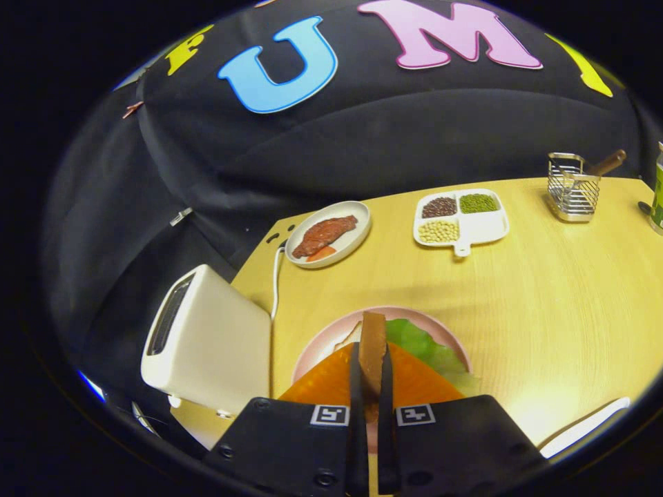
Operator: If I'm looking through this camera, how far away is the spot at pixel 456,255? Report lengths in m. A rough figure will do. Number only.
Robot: 0.27
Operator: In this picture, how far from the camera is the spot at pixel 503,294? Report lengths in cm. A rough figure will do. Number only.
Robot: 20
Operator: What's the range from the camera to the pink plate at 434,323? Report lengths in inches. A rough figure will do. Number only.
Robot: 8
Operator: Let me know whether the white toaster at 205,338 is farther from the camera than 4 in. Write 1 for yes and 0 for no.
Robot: 1
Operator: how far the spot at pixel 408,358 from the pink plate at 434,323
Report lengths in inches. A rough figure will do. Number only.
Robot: 4
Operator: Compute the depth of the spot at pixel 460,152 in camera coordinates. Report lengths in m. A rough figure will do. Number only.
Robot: 0.39
